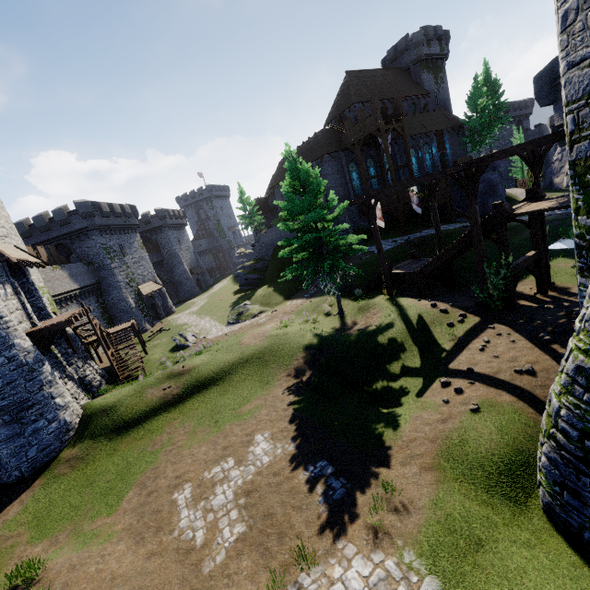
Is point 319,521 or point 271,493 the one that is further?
point 271,493

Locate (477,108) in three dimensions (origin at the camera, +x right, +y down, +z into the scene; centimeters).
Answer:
(2583, -2648, 4184)

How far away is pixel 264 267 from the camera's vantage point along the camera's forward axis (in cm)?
4675

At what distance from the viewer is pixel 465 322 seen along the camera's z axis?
13.6 m

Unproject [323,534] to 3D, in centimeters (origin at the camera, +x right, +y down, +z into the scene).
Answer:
(65, 552, 680)

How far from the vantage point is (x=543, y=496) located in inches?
234

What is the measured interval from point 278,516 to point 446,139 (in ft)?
167

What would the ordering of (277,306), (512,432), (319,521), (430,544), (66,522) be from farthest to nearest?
1. (277,306)
2. (66,522)
3. (512,432)
4. (319,521)
5. (430,544)

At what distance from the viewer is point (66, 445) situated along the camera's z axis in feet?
45.9

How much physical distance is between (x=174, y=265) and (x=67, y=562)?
52.3 metres

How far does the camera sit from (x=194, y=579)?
6.95 meters

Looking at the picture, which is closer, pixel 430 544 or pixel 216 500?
pixel 430 544

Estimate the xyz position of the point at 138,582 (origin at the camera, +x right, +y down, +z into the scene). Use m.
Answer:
(-3.71, 6.83, 7.01)

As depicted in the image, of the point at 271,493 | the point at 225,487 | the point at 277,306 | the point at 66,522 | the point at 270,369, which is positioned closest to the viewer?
the point at 271,493

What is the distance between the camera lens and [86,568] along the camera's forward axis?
7668 millimetres

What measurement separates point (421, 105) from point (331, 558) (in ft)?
180

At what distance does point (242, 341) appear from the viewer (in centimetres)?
2050

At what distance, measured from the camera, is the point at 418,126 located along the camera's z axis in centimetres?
4112

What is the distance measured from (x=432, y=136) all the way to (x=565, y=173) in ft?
78.0

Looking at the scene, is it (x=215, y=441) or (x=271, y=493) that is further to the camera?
(x=215, y=441)

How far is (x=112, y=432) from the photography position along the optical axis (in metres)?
14.7

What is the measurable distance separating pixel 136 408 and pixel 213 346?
697 cm

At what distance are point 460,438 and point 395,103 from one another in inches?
1287
